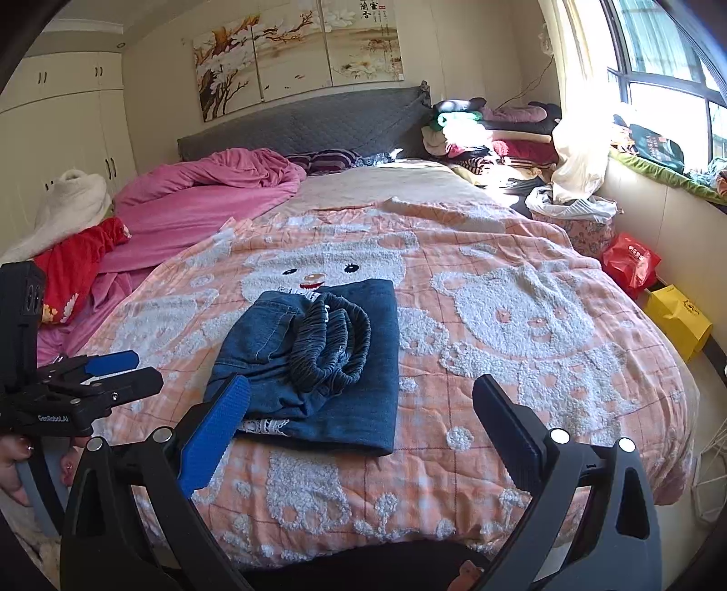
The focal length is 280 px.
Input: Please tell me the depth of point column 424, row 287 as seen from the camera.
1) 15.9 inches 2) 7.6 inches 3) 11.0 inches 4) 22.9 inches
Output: 1
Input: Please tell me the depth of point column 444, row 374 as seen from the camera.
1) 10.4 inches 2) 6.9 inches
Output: 1
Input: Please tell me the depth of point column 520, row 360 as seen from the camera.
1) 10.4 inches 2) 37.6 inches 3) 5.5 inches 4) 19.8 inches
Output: 1
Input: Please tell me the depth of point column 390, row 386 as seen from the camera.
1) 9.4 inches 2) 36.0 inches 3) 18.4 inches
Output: 1
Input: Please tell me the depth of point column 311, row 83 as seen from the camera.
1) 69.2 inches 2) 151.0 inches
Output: 1
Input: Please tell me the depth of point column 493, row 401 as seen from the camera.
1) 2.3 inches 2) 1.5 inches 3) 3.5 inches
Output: 3
